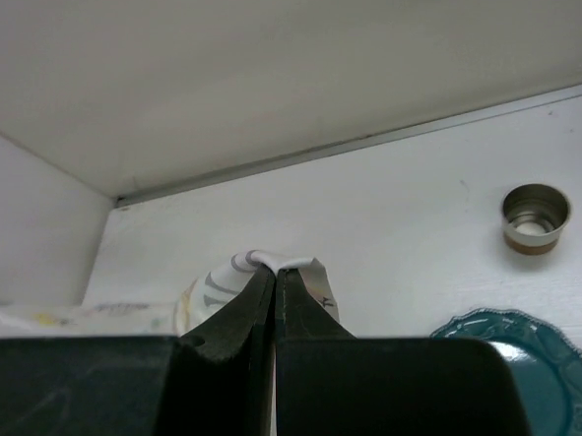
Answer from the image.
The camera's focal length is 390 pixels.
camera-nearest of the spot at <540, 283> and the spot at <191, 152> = The spot at <540, 283>.
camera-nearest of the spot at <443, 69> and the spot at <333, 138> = The spot at <443, 69>.
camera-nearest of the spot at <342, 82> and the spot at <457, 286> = The spot at <457, 286>.
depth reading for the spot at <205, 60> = 0.618 metres.
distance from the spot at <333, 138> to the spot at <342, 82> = 0.138 metres.
